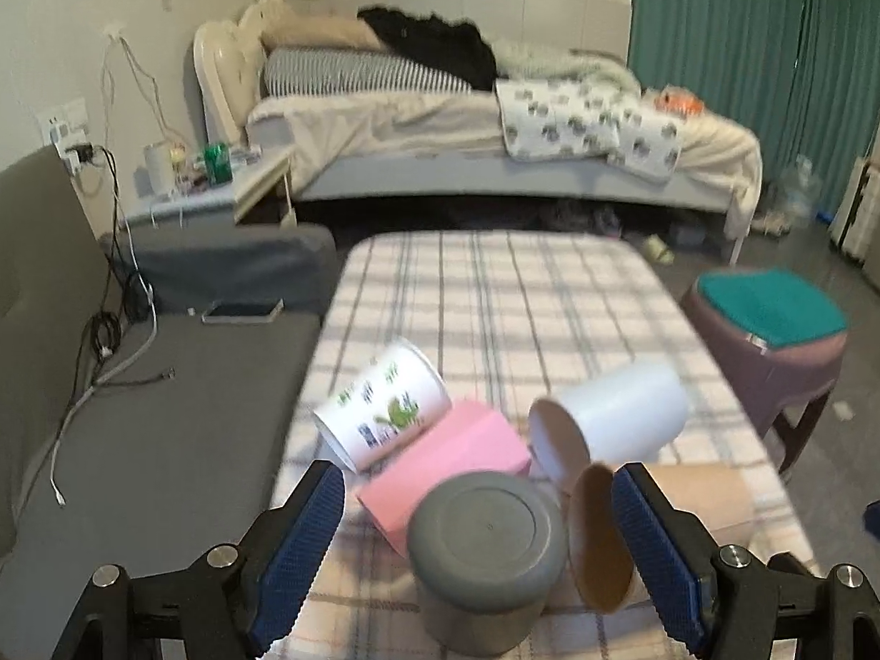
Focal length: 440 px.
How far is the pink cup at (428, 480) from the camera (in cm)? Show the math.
Actual size ~ 9.6 cm
Opposite edges: (373, 520), (508, 423)
Size in the image = sqrt((508 - 373)**2 + (520 - 423)**2) = 166 px
Distance from the camera = focal length * actual size / size in the image = 440 * 9.6 / 166 = 25.4 cm
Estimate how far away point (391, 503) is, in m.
0.230
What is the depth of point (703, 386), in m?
0.378
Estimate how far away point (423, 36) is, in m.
1.361
